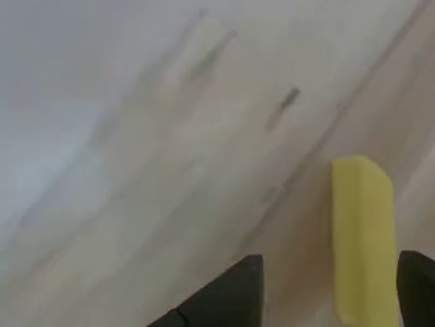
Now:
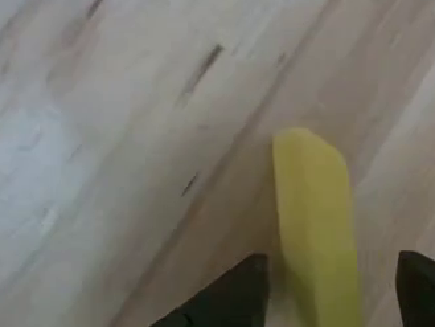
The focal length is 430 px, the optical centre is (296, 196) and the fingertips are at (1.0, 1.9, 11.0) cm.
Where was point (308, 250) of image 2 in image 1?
[358, 251]
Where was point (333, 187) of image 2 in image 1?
[379, 202]
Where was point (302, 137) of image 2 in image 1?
[359, 162]
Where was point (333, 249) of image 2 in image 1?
[379, 250]
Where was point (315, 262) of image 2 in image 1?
[364, 260]
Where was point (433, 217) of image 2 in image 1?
out of view
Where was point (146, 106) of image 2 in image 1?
[239, 133]
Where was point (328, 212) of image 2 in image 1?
[376, 221]
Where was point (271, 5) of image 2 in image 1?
[335, 62]
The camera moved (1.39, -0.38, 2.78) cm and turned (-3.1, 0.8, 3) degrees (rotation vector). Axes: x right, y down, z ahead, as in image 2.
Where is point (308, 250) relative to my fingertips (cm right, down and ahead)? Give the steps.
Match in image 1: (358, 251)
Lens distortion: small
Without the rotation = (358, 251) rotated by (3.1, -0.8, -3) degrees = (354, 224)
Disparity in x = 354 - 308 = 46 px
Pixels from centre = 354 - 296 = 58 px
Depth = (focal length · move right - pixels from centre · move ahead) / disparity = (430 · 1.39 - 58 · 2.78) / 46 = (597.7 - 161.24) / 46 = 436.46 / 46 = 9.5 cm
Right of the camera = (x - centre x) · depth / focal length = (308 - 296) · 9.5 / 430 = 0.3 cm
Down from the camera = (y - centre y) · depth / focal length = (250 - 196) · 9.5 / 430 = 1.2 cm
From the fingertips = (right, down, depth) - fingertips = (0.3, 1.2, 9.5) - (1.0, 1.9, 11.0) = (-0.7, -0.7, -1.5) cm
Between the fingers? maybe
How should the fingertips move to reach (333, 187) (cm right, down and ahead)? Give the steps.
Match in image 1: (379, 202)
Lens distortion: small
Without the rotation = (379, 202) rotated by (3.1, -0.8, -3) degrees = (372, 175)
Disparity in x = 372 - 333 = 39 px
Pixels from centre = 372 - 296 = 76 px
Depth = (focal length · move right - pixels from centre · move ahead) / disparity = (430 · 1.39 - 76 · 2.78) / 39 = (597.7 - 211.28) / 39 = 386.42 / 39 = 9.9 cm
Right of the camera = (x - centre x) · depth / focal length = (333 - 296) · 9.9 / 430 = 0.9 cm
Down from the camera = (y - centre y) · depth / focal length = (187 - 196) · 9.9 / 430 = -0.2 cm
From the fingertips = (right, down, depth) - fingertips = (0.9, -0.2, 9.9) - (1.0, 1.9, 11.0) = (-0.1, -2.1, -1.1) cm
Between the fingers? no
